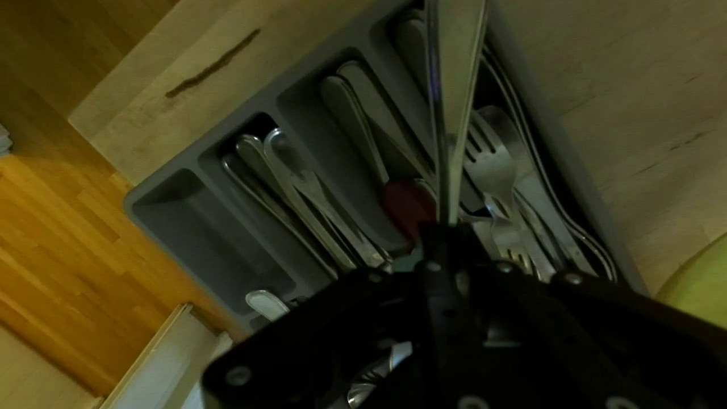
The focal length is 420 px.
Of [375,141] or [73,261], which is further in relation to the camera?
[73,261]

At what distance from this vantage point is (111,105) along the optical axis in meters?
0.290

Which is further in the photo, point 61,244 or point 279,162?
point 61,244

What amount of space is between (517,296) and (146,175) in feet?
0.966

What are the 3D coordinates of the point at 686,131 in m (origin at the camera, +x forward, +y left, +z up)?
(0.246, -0.188, 0.044)

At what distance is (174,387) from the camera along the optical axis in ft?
5.051

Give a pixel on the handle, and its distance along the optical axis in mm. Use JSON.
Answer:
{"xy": [455, 94], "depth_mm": 152}

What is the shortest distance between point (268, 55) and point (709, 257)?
31.7 cm

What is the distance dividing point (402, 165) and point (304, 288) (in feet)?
0.356

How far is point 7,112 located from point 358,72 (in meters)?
1.668

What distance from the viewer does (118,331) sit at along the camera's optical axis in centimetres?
188.4

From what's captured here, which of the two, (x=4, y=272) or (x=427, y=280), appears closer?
(x=427, y=280)

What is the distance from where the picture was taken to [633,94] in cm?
24.0

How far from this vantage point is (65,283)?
1.776 metres

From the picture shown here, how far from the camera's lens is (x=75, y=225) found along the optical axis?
1.597 metres

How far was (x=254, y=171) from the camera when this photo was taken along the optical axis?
0.900 ft

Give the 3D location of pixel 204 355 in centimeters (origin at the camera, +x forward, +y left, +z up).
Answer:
(168.4, 65.4, -60.5)

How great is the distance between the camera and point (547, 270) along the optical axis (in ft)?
0.886
